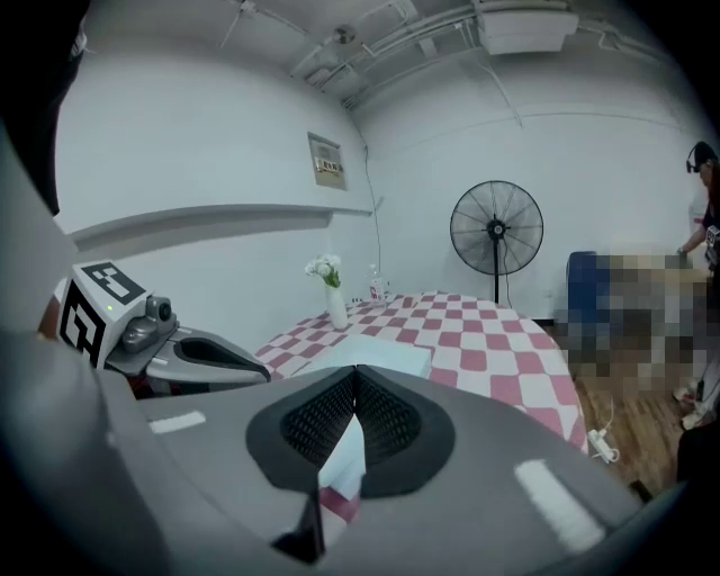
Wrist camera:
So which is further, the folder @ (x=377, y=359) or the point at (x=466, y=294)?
point at (x=466, y=294)
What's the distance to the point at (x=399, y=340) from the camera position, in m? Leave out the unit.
0.521
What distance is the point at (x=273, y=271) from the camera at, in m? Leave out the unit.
1.168
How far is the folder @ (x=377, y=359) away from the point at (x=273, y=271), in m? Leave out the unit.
1.066
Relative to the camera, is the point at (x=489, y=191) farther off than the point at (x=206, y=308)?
yes
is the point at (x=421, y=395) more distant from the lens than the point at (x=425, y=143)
no
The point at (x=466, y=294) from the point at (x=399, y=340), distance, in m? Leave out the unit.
1.470
